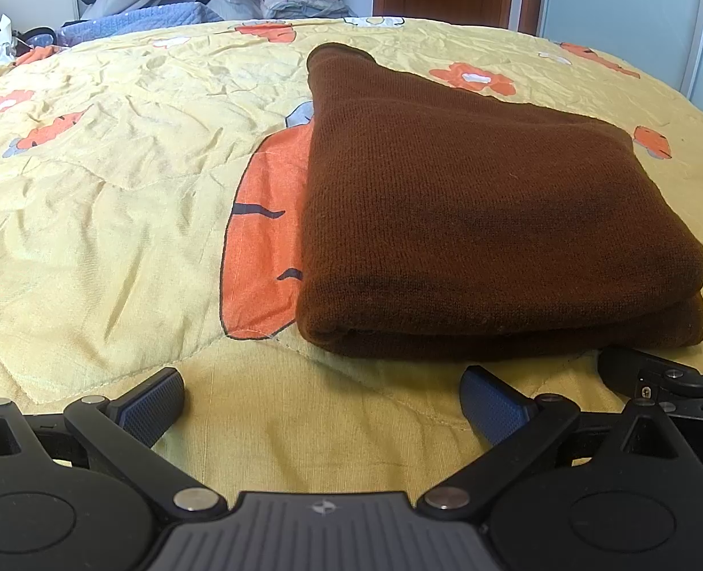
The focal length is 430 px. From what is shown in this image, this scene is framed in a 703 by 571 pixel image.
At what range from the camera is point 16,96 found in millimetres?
372

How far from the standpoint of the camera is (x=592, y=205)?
0.517 ft

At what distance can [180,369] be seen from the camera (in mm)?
146

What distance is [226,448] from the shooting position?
12.6 cm

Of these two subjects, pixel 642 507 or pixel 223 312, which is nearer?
pixel 642 507

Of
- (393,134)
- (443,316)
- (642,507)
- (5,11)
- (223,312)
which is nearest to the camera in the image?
(642,507)

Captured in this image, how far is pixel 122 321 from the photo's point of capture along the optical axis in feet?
0.516

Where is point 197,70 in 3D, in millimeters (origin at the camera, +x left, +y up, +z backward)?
(161, 228, -393)

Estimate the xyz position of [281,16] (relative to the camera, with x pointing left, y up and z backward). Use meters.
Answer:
(0.316, 1.281, -1.730)

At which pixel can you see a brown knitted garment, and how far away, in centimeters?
[478,215], 15.8 centimeters

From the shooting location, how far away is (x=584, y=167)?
0.170 metres

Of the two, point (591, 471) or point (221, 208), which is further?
point (221, 208)

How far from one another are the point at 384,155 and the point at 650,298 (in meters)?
0.128

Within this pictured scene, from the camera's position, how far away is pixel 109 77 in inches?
15.25

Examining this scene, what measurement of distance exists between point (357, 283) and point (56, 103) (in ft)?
1.352

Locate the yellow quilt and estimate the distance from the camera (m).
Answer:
[60, 210], 0.207 m

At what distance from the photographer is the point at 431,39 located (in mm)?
533

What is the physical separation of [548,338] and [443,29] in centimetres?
64.5

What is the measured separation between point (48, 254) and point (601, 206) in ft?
0.864
